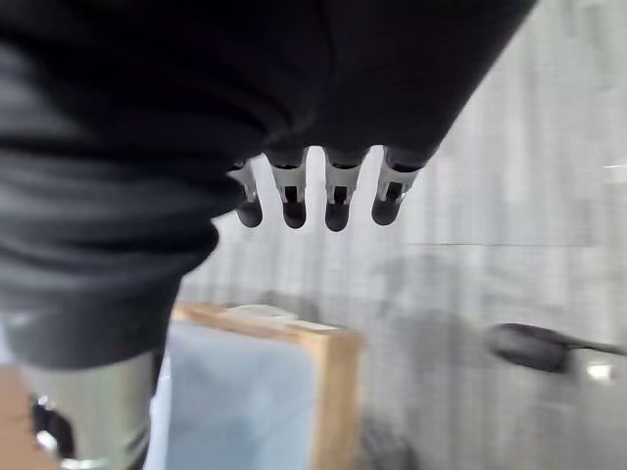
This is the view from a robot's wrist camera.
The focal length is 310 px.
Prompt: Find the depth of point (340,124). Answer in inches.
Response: 3.5 in.

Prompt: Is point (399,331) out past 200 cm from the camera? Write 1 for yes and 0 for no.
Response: 0

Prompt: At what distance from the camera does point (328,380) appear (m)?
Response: 0.503 m.

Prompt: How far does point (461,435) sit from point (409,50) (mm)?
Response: 678 mm.

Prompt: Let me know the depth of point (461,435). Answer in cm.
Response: 55.8 cm.

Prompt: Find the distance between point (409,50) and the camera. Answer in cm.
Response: 6.2 cm.

